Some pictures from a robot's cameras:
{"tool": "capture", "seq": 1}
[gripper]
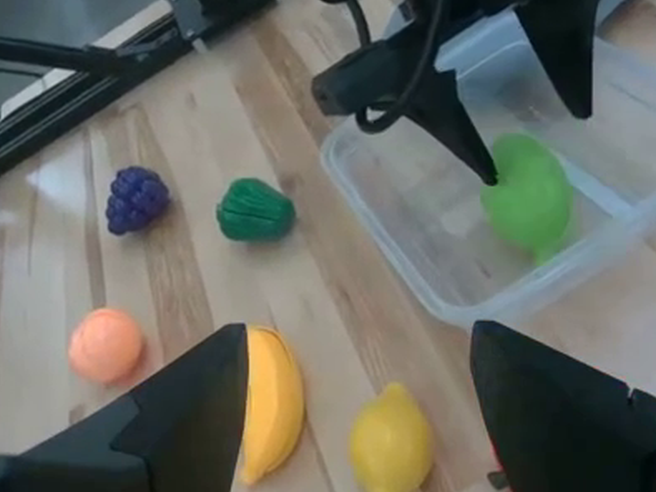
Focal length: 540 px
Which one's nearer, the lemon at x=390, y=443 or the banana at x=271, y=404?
lemon
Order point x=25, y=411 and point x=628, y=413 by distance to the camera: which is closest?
point x=628, y=413
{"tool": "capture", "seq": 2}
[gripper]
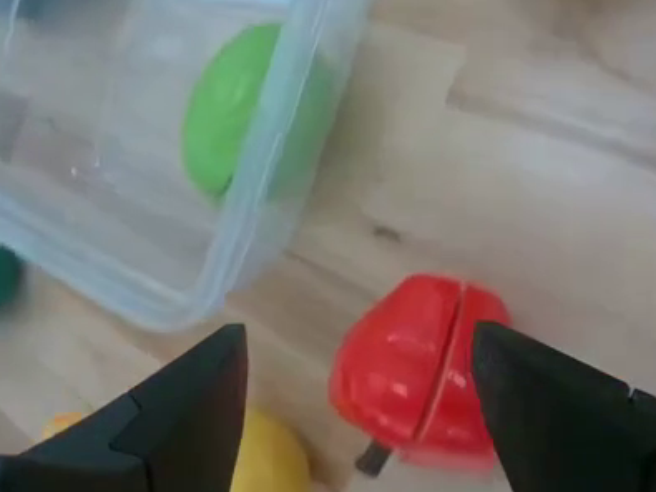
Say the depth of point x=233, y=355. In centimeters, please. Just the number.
9.0
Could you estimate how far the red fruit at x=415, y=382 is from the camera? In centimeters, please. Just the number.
15.0
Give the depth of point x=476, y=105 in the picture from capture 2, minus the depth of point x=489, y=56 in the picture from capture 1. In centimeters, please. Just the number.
-16.2
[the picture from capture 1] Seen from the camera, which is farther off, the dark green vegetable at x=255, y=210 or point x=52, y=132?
point x=52, y=132
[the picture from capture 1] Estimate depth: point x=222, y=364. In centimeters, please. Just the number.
8.4
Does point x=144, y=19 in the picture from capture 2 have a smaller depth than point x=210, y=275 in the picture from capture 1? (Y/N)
Y
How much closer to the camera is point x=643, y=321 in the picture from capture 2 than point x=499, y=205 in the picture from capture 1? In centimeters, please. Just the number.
12.9
